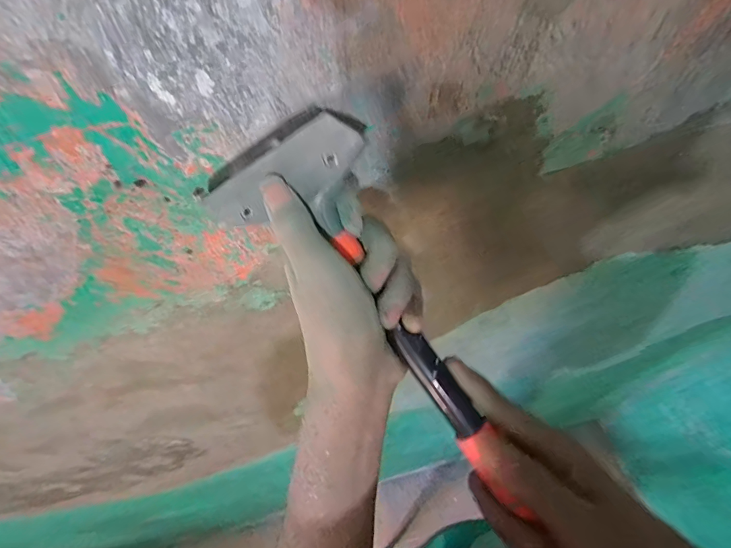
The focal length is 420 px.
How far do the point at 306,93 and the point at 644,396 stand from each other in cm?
168.4

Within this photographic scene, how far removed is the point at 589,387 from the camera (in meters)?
1.633

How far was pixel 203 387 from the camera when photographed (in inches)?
19.58

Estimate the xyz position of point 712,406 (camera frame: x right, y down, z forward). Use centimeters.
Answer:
(103.0, 39.4, 125.5)

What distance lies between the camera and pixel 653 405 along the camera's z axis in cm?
145.8

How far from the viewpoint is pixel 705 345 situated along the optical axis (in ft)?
3.999

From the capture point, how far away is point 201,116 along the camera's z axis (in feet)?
0.734

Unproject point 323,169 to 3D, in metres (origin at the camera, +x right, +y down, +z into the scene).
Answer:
(-0.023, -0.057, 0.232)

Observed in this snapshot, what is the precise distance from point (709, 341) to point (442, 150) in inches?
51.96

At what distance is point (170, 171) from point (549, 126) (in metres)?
0.252

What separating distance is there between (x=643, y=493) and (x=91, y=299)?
6.397ft

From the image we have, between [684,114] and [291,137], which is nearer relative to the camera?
[291,137]

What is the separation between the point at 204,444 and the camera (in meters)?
0.680

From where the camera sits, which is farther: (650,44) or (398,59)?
(650,44)

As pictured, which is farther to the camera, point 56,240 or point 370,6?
point 56,240

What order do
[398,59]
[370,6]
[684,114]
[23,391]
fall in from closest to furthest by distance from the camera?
[370,6], [398,59], [684,114], [23,391]

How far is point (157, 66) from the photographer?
0.198m

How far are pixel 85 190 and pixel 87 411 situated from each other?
337 mm

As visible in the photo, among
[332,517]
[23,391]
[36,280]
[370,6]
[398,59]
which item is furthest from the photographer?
[23,391]

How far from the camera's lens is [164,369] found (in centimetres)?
44.2

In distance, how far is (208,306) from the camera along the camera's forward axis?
0.371 metres

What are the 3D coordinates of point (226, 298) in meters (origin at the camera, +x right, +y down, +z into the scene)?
(-0.121, 0.022, 0.368)

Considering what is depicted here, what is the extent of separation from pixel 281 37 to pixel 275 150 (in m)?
0.059
